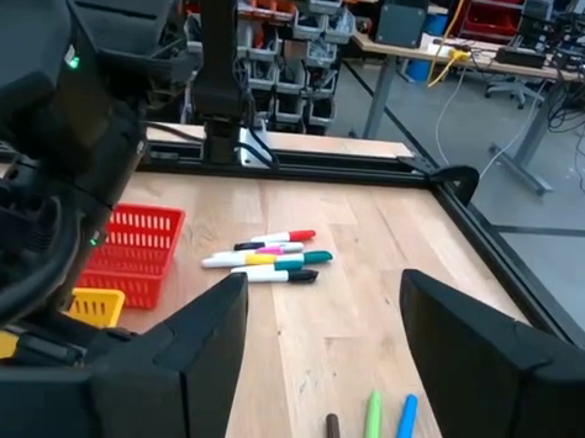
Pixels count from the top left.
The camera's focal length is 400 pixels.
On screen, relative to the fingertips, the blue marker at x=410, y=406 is lower.
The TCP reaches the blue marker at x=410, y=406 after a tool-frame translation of 99 mm to the right, 219 mm down and 170 mm forward.
